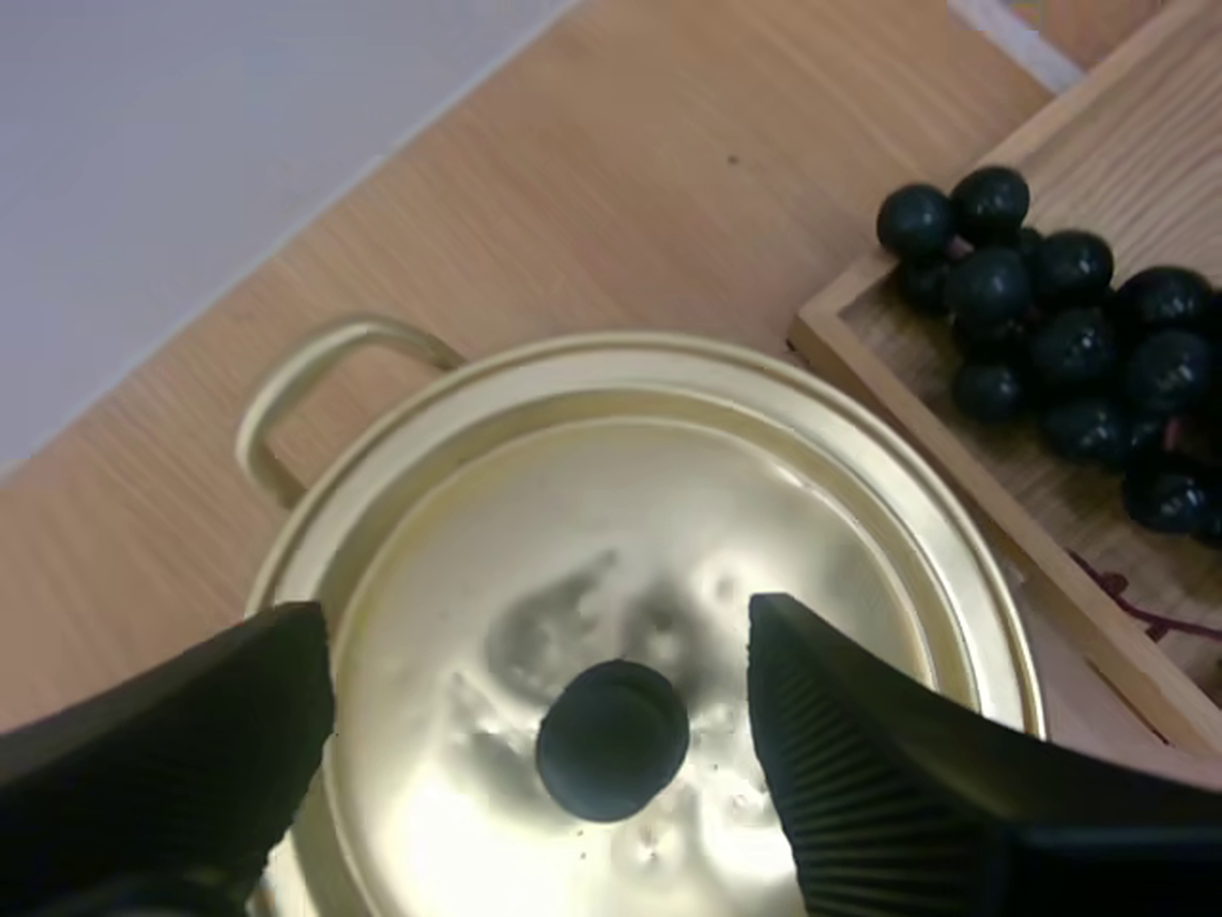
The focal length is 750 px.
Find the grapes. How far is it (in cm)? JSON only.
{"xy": [1051, 344], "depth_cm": 18.6}
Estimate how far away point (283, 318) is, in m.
0.263
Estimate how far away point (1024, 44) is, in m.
0.252
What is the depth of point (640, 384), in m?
0.167
